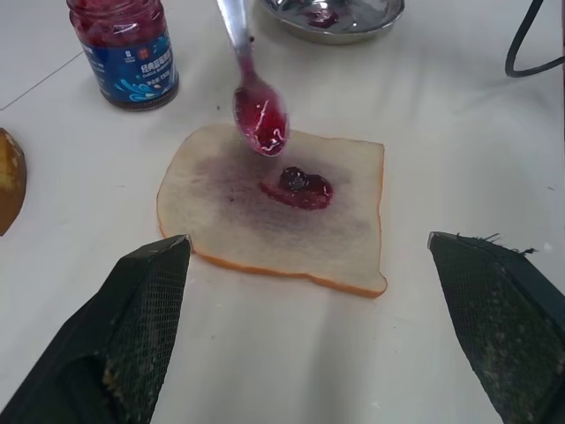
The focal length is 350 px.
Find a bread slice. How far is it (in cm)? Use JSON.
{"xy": [274, 213], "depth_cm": 20.2}
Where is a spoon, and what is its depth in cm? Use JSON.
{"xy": [258, 114], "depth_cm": 18.1}
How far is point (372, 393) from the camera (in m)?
0.163
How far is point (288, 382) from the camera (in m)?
0.165
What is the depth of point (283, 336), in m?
0.176
